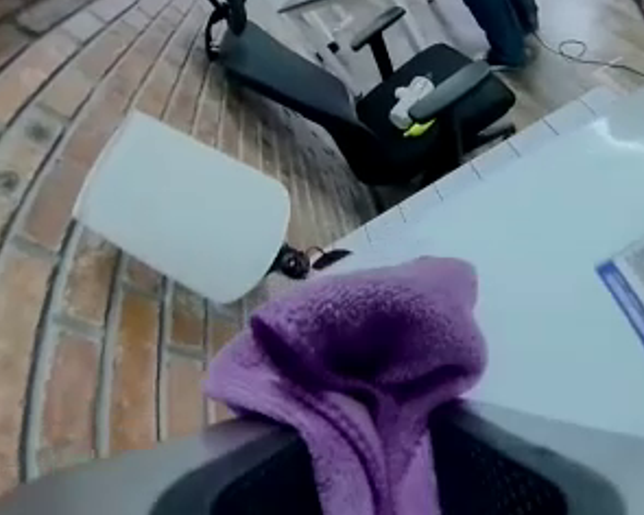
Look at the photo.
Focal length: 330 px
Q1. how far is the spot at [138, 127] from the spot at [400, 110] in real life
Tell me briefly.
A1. They're about 92.8 centimetres apart.

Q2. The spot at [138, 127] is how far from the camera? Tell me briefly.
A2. The depth is 26.5 centimetres.

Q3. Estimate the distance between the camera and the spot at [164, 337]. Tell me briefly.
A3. I'd estimate 35.4 centimetres.

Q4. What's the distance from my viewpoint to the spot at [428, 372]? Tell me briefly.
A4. 9.7 centimetres from the camera.

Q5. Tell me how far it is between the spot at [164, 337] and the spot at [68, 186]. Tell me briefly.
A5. Best guess: 20.2 centimetres.

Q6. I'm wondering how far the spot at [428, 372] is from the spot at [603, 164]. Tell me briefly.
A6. Around 14.1 centimetres.

